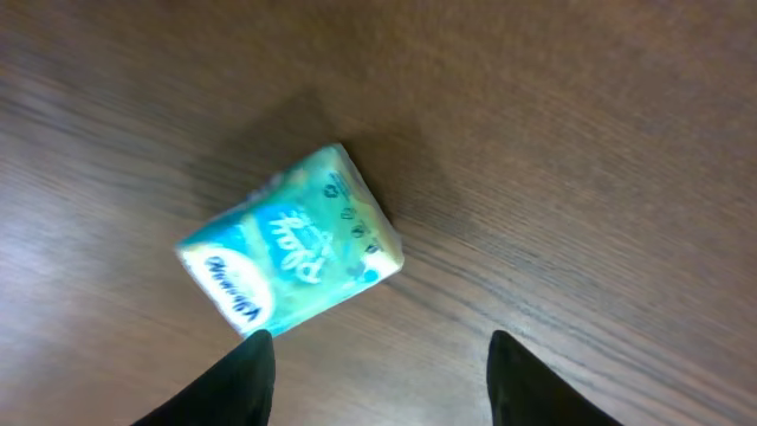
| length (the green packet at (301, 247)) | 0.073m |
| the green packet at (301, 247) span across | 0.050m |
